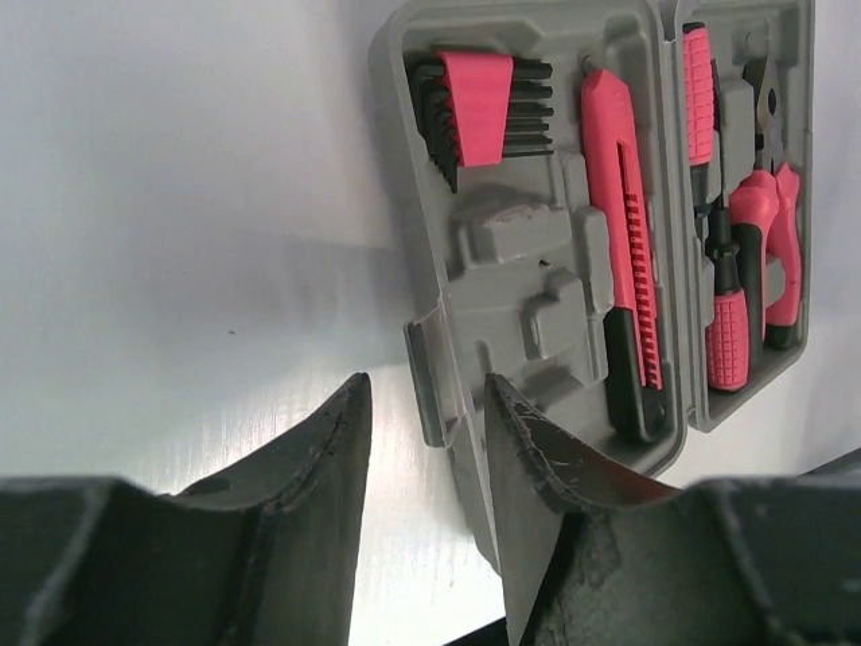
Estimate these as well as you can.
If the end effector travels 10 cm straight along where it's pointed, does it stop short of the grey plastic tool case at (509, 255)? No.
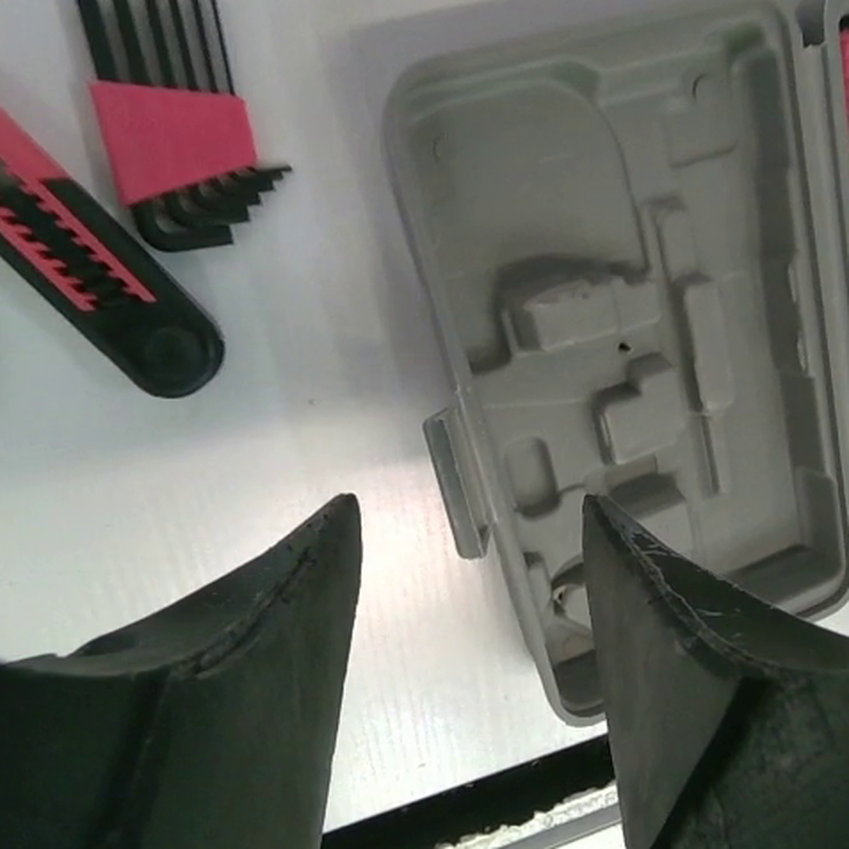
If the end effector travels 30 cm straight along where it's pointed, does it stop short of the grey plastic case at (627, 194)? No.
